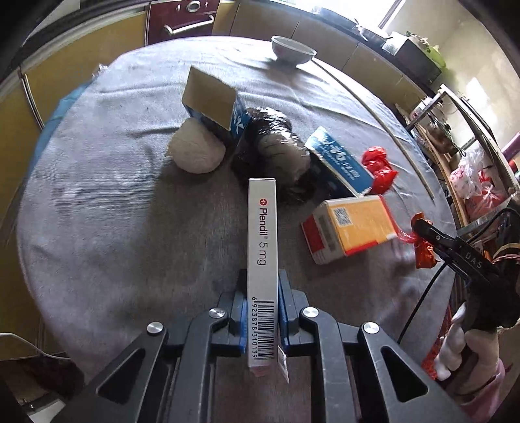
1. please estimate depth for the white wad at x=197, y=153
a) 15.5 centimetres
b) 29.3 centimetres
a
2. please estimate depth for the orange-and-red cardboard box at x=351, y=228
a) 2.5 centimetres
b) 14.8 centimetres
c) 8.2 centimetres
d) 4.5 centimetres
b
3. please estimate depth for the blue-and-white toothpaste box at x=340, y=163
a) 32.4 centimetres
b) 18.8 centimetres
b
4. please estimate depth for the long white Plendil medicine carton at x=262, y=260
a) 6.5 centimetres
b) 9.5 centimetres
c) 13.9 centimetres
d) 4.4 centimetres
b
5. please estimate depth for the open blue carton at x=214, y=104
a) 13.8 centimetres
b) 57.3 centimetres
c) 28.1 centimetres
a
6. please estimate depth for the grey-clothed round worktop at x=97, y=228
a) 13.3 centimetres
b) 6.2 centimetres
a
